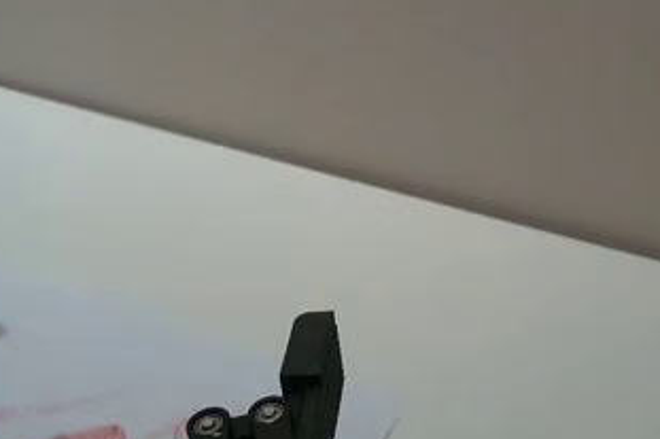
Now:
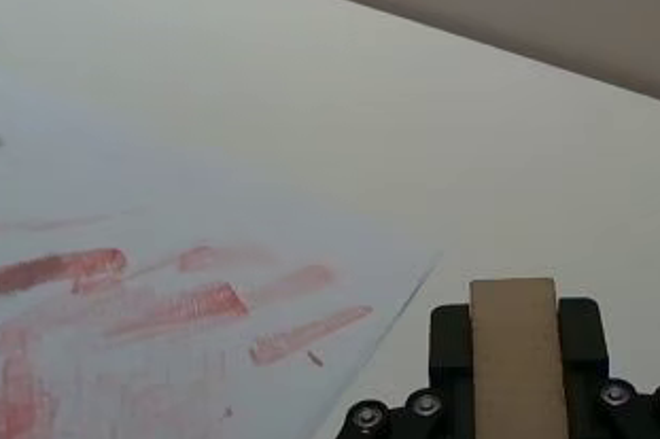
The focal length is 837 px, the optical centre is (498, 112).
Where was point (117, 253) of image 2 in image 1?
[118, 429]
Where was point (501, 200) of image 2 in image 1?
[454, 351]
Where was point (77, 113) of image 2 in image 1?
[73, 298]
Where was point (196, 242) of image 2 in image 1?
[187, 413]
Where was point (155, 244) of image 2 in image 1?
[151, 418]
